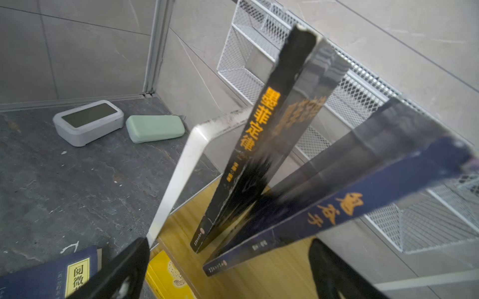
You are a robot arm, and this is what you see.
- Which one, the navy book seen at (50, 280) or the yellow book seen at (168, 285), is not the leftmost of the two?
A. the navy book
B. the yellow book
- B
- If x runs from the photo's left edge rightward, is the navy book seen at (50, 280)'s x minus the yellow book seen at (168, 285)'s x positive?
A. no
B. yes
- A
